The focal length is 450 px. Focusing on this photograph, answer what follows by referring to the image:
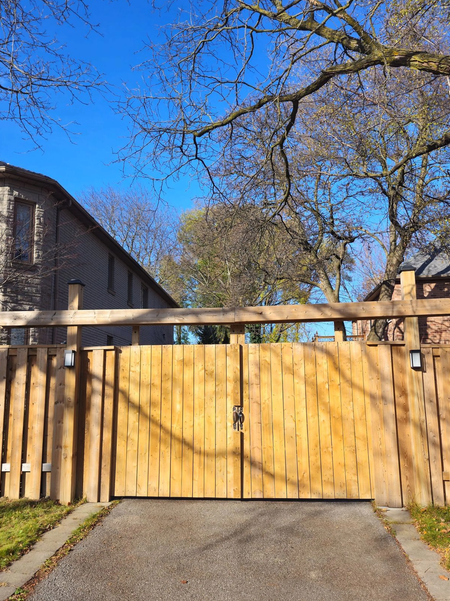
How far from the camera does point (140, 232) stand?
2855cm

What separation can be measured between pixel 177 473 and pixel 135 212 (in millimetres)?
24516

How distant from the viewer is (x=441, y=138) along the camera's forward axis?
688 cm

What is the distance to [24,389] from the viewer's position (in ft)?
18.7

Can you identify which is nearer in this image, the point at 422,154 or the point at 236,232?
the point at 422,154

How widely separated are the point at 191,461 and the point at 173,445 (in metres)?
0.30

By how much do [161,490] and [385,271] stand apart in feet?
38.2

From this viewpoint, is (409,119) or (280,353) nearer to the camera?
(280,353)

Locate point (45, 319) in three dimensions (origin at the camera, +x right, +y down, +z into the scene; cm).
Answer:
(-237, 25, 588)

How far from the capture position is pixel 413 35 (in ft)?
21.4

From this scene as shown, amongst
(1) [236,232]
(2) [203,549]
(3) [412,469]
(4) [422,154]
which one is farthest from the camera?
(1) [236,232]

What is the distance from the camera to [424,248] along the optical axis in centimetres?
1371

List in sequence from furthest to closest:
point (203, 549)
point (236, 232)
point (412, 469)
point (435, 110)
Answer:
point (236, 232) → point (435, 110) → point (412, 469) → point (203, 549)

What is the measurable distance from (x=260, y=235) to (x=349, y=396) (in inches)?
162

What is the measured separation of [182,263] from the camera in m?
26.2

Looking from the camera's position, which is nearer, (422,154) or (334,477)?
(334,477)

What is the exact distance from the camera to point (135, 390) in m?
5.80

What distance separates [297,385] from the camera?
5662 millimetres

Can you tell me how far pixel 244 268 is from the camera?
16687 millimetres

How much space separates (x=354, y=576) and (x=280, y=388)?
7.72 feet

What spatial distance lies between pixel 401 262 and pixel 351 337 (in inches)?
117

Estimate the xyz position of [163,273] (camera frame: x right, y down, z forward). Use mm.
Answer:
(-3952, -1695, 29109)

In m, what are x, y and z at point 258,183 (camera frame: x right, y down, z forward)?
(0.52, -1.82, 7.17)
